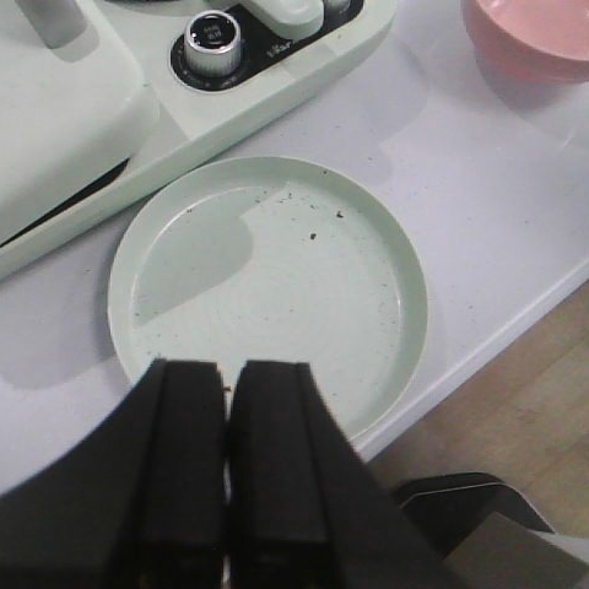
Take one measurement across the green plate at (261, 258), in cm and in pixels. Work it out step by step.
Physical span ≈ 18.4 cm
Edges: (119, 245), (426, 324)
Apparent span = √((426 − 119)² + (324 − 245)²) = 317 px
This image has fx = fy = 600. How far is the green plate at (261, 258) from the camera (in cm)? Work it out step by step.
Depth = focal length × physical span ÷ apparent span = 600 × 18.4 ÷ 317 = 34.8 cm
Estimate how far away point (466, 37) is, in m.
0.450
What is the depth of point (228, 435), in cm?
10.0
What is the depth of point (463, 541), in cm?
87.0
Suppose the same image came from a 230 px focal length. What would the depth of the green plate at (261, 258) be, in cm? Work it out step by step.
Depth = focal length × physical span ÷ apparent span = 230 × 18.4 ÷ 317 = 13.4 cm
